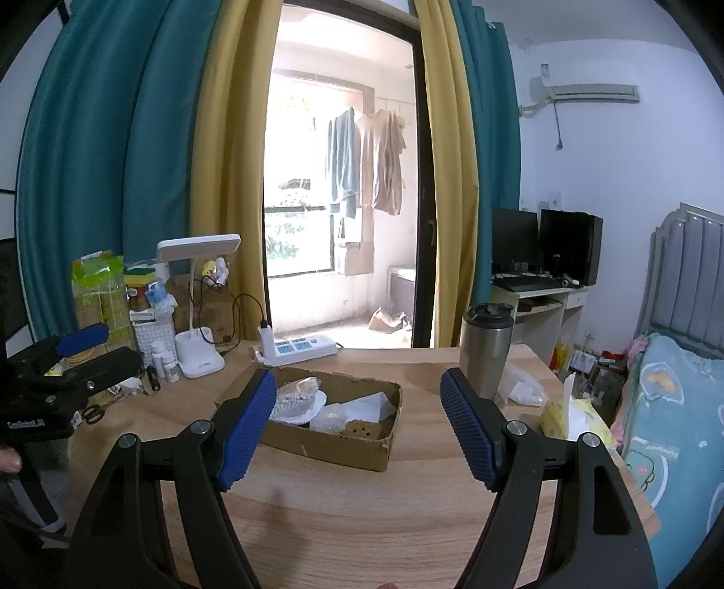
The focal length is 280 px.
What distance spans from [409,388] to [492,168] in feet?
4.479

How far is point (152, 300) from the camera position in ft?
1.614

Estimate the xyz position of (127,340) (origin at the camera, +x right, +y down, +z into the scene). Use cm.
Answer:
(-51.4, 10.0, 45.9)

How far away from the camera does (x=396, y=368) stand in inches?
22.73

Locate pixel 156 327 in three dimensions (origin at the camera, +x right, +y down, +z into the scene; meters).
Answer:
(-0.444, 0.069, 0.497)

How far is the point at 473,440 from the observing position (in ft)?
0.269

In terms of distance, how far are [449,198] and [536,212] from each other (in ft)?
4.313

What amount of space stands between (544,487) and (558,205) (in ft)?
6.514

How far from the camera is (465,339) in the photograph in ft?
1.395

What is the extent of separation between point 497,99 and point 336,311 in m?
2.336

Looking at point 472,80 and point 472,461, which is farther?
point 472,80

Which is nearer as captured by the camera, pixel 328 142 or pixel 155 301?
pixel 155 301

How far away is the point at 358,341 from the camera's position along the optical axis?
2.419 metres

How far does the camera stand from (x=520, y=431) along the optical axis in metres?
0.073

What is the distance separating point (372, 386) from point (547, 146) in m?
2.253

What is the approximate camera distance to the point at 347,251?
2.672 metres

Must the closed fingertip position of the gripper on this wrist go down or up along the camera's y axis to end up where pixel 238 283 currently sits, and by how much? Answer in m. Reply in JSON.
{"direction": "up", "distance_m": 0.071}

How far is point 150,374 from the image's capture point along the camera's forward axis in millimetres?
457

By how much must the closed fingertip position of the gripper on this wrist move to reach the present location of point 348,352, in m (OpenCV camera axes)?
(-0.023, 0.096, 0.526)

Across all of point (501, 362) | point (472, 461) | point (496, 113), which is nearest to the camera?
point (472, 461)

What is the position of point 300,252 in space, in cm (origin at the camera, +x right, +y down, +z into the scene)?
(-53.6, -40.7, 255.5)

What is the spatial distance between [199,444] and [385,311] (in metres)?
2.788

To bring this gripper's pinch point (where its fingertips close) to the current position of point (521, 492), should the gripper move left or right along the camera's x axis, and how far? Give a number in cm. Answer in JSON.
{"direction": "right", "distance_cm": 4.2}

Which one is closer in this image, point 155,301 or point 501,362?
point 501,362

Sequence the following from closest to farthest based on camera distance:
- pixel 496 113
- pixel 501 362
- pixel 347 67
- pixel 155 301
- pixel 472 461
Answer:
pixel 472 461
pixel 501 362
pixel 155 301
pixel 496 113
pixel 347 67

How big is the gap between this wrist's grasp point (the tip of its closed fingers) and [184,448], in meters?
0.085

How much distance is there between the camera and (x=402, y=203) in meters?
1.754
